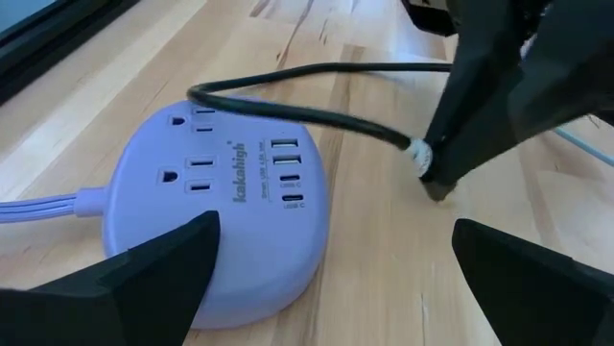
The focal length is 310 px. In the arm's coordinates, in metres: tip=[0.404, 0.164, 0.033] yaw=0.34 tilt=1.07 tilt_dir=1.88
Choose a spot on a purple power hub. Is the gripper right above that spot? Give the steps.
Purple power hub: pixel (225, 216)
Spot straight below the gripper: (328, 273)
Error right in the picture ≈ -0.041 m
Error up in the picture ≈ 0.007 m
Picture right, in the arm's axes = (cos(yaw), sin(yaw)) = (cos(0.34), sin(0.34)) = (0.943, 0.333)
Picture up, in the arm's axes = (-sin(yaw), cos(yaw)) = (-0.333, 0.943)
Move = error right * picture right + error up * picture up = -0.041 * (0.943, 0.333) + 0.007 * (-0.333, 0.943) = (-0.041, -0.007) m
New position = tip + move = (0.404, 0.164) + (-0.041, -0.007) = (0.363, 0.157) m
Length of the move = sqrt((-0.041)^2 + (-0.007)^2) = 0.042 m
Lined up (within 0.02 m)? 0.042 >= 0.02, so no
